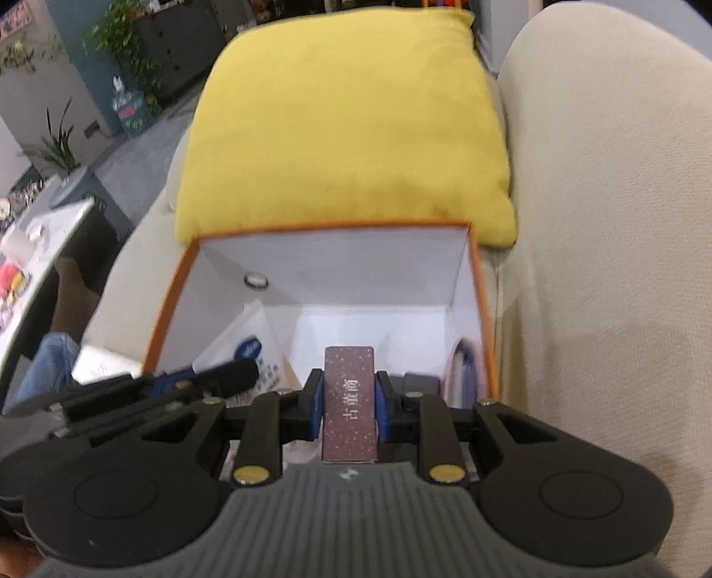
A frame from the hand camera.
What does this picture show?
A black robotic gripper holds a small dark reddish box above an open white container with an orange rim, which sits on a light-coloured sofa in front of a cushion.

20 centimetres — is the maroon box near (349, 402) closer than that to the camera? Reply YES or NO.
YES

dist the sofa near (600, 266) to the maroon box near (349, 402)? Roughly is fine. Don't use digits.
Seventeen centimetres

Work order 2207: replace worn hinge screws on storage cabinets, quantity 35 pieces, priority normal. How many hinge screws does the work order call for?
35 pieces

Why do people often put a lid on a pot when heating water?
A lid keeps the heat in, so the water boils faster.

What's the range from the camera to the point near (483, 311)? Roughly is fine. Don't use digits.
Eighteen centimetres

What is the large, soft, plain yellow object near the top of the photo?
It is a yellow pillow.

